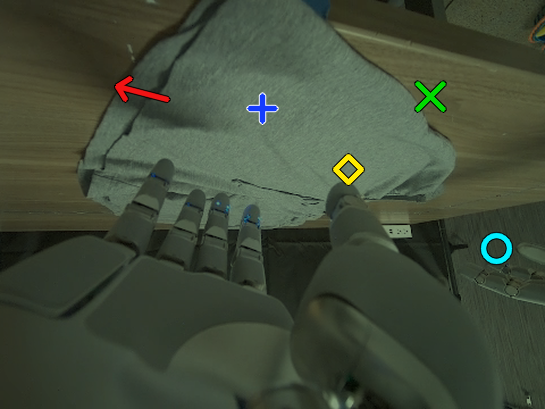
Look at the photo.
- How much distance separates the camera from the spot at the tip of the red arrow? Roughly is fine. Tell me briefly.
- 16 cm or so.
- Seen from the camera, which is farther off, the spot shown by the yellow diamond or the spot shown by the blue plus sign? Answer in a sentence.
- The spot shown by the yellow diamond lies farther out.
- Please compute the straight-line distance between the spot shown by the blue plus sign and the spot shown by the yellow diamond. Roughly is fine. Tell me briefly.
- Approximately 17 cm.
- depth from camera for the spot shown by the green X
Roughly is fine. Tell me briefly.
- Looks like 22 cm.
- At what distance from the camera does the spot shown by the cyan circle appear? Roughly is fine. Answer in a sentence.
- The depth is 168 cm.
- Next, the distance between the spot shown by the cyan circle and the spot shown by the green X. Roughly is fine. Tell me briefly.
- Around 189 cm, point to point.
